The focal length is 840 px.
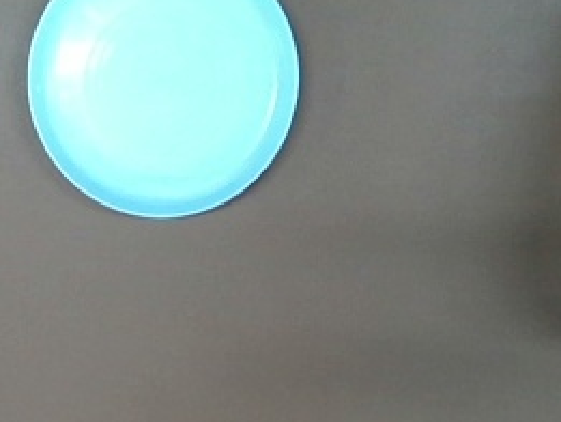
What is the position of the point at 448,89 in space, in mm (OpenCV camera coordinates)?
(113, -82, 617)

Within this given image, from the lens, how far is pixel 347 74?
1.997 ft

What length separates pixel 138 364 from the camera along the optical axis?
24.22 inches

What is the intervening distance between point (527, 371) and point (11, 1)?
461mm

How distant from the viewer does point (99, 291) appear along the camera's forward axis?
1.989 feet

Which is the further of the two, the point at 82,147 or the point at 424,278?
the point at 424,278

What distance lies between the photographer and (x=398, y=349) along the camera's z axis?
635 mm

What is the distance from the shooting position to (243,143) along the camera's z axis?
0.60 meters

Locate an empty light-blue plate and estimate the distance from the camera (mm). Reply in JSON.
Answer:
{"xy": [164, 78], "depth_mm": 587}

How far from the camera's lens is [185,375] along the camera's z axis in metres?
0.62

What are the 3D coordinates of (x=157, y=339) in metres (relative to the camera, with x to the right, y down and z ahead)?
(-0.092, 0.096, 0.615)

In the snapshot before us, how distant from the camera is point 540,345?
645 millimetres

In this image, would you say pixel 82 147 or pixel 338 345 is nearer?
pixel 82 147

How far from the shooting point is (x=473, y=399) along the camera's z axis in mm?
645

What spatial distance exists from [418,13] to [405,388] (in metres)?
0.27

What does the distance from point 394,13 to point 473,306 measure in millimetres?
216

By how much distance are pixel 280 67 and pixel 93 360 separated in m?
0.25
